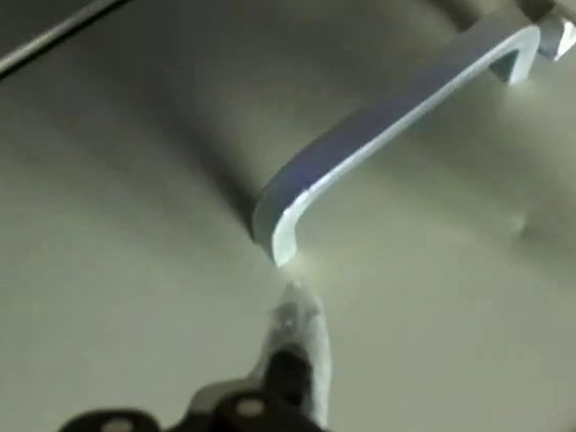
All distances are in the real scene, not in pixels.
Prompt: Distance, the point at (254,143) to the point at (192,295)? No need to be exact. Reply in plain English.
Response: The straight-line distance between the point at (254,143) and the point at (192,295) is 2 in.

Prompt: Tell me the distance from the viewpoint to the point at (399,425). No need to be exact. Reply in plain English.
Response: The point at (399,425) has a depth from the camera of 8 in.

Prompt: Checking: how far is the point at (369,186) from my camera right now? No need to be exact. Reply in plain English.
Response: From where the picture was taken, the point at (369,186) is about 9 in away.

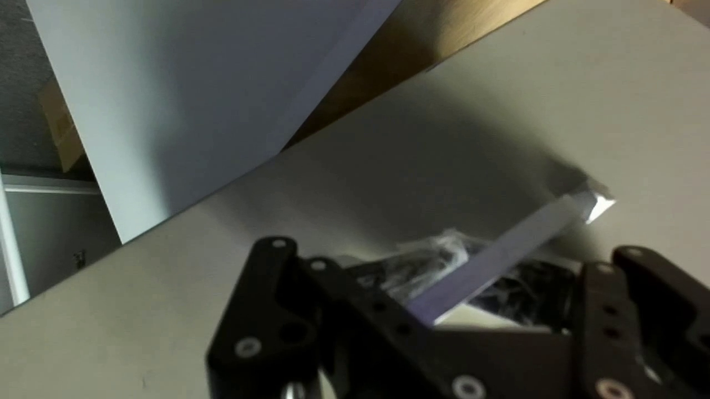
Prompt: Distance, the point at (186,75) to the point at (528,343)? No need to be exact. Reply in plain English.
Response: The straight-line distance between the point at (186,75) and the point at (528,343) is 17 in.

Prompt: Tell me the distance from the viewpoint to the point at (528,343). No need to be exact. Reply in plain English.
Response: The point at (528,343) has a depth from the camera of 4 in.

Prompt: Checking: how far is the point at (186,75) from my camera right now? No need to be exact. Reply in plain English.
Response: From where the picture was taken, the point at (186,75) is about 17 in away.

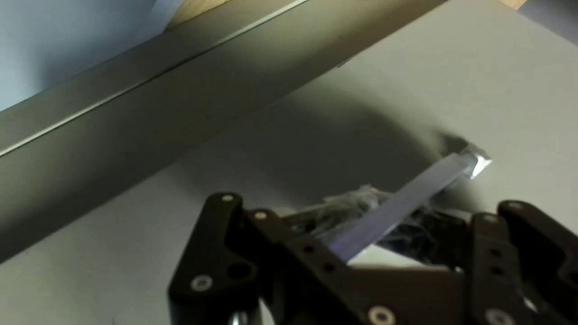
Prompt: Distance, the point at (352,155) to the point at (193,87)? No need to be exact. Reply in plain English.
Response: The straight-line distance between the point at (352,155) and the point at (193,87) is 5 in.

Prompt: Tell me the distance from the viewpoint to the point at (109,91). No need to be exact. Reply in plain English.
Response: The point at (109,91) has a depth from the camera of 9 in.

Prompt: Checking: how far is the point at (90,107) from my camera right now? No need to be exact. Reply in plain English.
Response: From where the picture was taken, the point at (90,107) is about 9 in away.

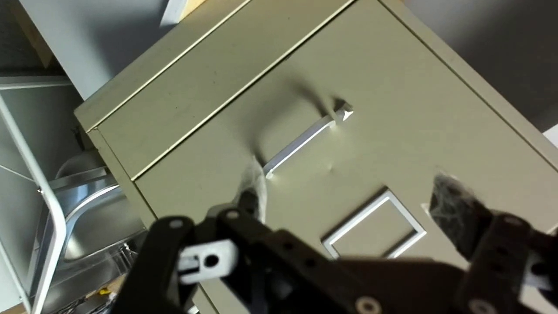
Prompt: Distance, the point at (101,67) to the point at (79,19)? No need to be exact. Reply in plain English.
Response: The straight-line distance between the point at (101,67) and the point at (79,19) is 3 in.

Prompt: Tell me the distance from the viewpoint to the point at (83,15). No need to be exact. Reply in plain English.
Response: The point at (83,15) has a depth from the camera of 17 in.

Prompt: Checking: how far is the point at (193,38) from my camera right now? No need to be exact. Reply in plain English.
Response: From where the picture was taken, the point at (193,38) is about 15 in away.

